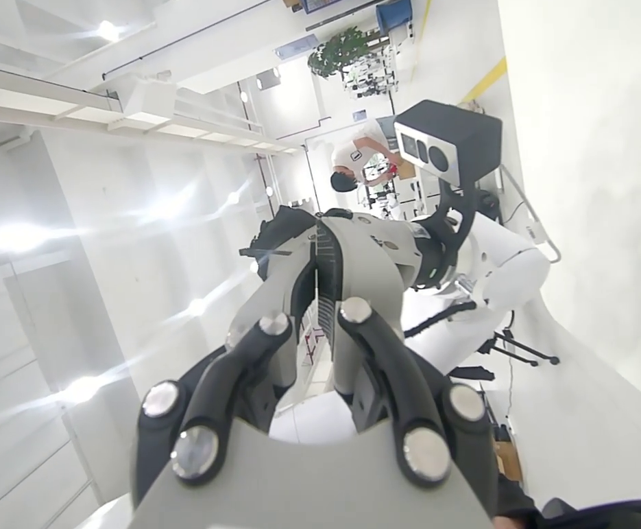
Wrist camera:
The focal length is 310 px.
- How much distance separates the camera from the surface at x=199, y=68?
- It's roughly 4.77 metres from the lens.
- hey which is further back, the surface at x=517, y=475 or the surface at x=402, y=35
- The surface at x=402, y=35 is more distant.
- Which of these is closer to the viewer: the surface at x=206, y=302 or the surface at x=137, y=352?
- The surface at x=137, y=352 is nearer the lens.
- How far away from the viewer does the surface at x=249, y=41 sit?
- About 4.48 metres.
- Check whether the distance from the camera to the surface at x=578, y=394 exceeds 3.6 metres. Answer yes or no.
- No
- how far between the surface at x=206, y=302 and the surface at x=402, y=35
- approx 5.64 metres
